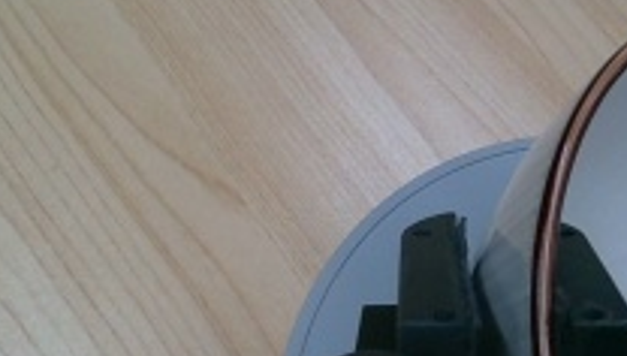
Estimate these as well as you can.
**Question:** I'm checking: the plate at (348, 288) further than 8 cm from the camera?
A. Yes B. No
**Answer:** A

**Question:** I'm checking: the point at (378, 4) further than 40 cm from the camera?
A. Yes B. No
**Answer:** B

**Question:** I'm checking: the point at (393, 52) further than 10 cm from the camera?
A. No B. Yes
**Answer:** B

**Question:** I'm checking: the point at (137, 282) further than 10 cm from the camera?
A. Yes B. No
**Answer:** A

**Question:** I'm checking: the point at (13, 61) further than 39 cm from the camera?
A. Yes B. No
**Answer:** B

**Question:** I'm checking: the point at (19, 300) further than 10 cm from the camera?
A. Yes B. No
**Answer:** A

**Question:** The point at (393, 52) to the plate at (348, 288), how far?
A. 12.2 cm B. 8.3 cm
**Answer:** B

